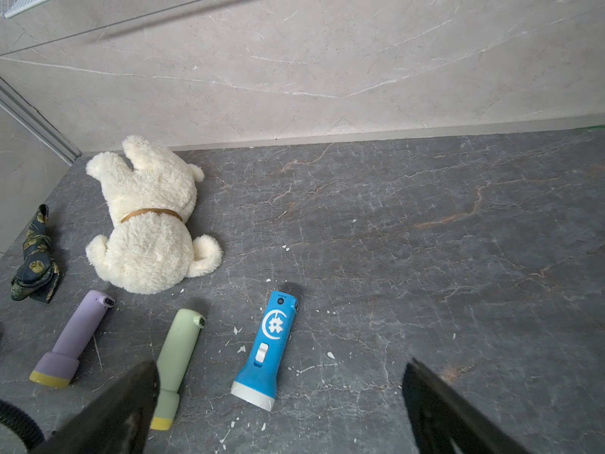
> Depth check: which is nearer the camera, pixel (375, 381) or pixel (17, 319)?
pixel (375, 381)
> pixel (214, 131) vs pixel (18, 382), which is further away
pixel (214, 131)
> What's the camera's distance to pixel (401, 133)? Use millimetres. No need to be exact. Leave out the unit.
451
